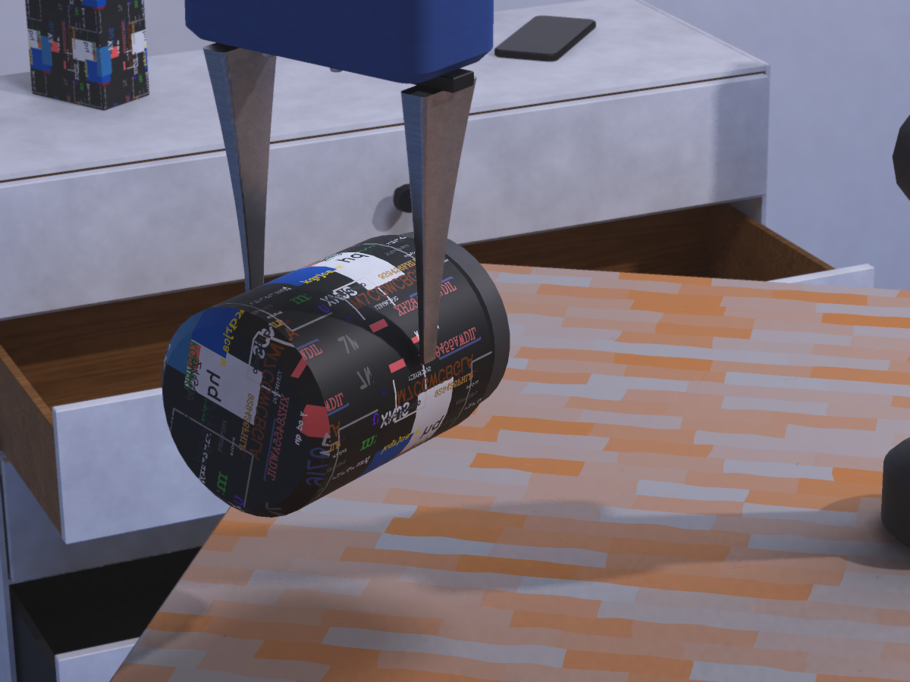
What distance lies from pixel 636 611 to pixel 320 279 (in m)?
0.217

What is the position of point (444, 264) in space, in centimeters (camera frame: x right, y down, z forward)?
(-0.5, -3.2, 112.6)

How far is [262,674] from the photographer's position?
114.0 centimetres

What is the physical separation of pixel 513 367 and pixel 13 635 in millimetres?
1259

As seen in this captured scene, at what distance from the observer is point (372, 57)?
1023 mm

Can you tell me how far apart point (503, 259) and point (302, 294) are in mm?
1676

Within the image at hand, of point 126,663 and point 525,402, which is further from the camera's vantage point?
point 525,402

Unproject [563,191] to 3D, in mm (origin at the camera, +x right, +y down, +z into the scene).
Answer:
(105, -145, 2634)

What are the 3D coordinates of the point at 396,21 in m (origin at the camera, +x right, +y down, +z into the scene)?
(-0.022, -0.119, 1.012)

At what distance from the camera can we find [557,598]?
47.23 inches

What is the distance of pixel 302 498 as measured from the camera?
42.02 inches

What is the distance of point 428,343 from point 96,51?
60.55 inches

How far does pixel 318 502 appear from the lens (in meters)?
1.295

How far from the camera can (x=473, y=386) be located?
3.699 feet

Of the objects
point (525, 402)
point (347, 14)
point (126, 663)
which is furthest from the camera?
point (525, 402)

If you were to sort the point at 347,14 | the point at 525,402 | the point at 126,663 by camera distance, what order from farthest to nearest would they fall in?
the point at 525,402
the point at 126,663
the point at 347,14

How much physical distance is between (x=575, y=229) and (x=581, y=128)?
0.178m

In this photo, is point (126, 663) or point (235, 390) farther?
point (126, 663)

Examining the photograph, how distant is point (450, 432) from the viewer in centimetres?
136.9

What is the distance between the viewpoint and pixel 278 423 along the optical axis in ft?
3.470

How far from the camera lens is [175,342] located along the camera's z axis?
3.549ft

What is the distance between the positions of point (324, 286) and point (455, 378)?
0.227ft
